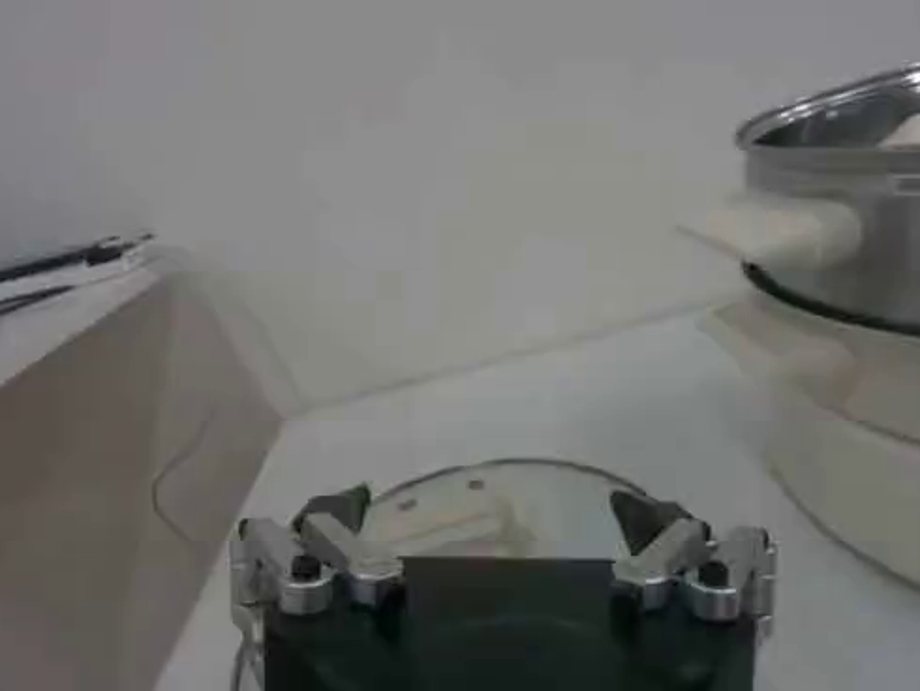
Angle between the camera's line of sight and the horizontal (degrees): 22
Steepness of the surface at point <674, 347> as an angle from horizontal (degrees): 0
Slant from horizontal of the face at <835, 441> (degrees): 89
